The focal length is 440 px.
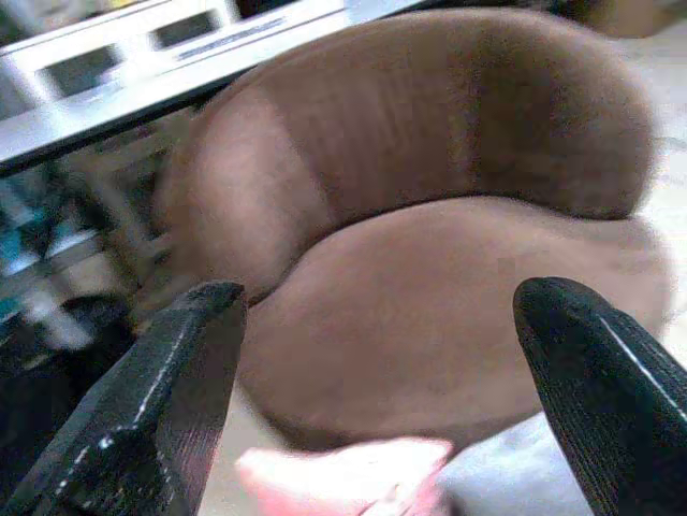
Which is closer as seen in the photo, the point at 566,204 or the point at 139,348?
the point at 139,348

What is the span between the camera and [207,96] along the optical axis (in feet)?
3.079

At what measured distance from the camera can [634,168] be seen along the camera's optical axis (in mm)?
728

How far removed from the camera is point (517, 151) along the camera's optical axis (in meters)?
0.824

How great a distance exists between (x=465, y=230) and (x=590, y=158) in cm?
24.0

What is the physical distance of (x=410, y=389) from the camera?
0.587m

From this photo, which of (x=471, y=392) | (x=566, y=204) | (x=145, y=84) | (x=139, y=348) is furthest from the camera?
(x=145, y=84)

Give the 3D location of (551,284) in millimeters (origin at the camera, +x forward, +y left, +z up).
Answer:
(98, -46, -6)

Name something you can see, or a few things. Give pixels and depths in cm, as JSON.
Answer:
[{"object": "pink pillow", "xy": [344, 478], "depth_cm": 55.1}]

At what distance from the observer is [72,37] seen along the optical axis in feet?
4.416

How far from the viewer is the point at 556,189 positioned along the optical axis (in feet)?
2.627

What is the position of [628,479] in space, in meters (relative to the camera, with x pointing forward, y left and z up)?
(0.062, -0.040, -0.031)

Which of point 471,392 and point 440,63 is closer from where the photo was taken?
point 471,392

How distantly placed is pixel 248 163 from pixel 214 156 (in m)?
0.063

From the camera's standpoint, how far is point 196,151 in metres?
0.806

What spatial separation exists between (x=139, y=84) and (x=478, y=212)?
957 millimetres

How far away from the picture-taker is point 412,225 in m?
0.868

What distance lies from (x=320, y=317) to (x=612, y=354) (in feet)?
2.170
